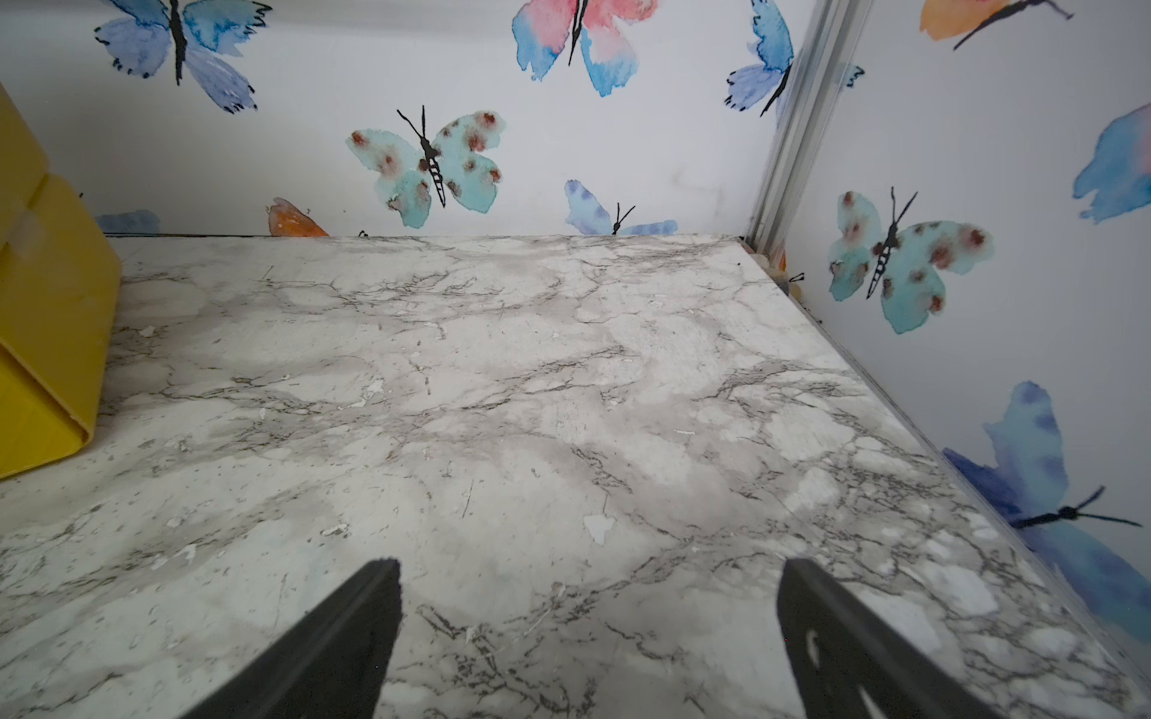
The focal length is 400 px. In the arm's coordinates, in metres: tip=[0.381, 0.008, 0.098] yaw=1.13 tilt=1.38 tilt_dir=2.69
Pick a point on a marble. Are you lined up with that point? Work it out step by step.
Marble: at (573, 420)
Spot straight below the gripper: (564, 705)
Error right in the image ≈ 0.000 m
Error up in the image ≈ 0.129 m
Image right, in the arm's axes = (cos(yaw), sin(yaw)) = (cos(1.13), sin(1.13)) = (0.427, 0.904)
Image up, in the arm's axes = (-sin(yaw), cos(yaw)) = (-0.904, 0.427)
Move = error right × image right + error up × image up = 0.000 × (0.427, 0.904) + 0.129 × (-0.904, 0.427) = (-0.117, 0.055) m
Goal = tip + move = (0.381, 0.008) + (-0.117, 0.055) = (0.264, 0.063) m
Distance to move = √((-0.117)² + 0.055²) = 0.129 m
Lined up (within 0.02 m)? 0.129 ≥ 0.02, so no
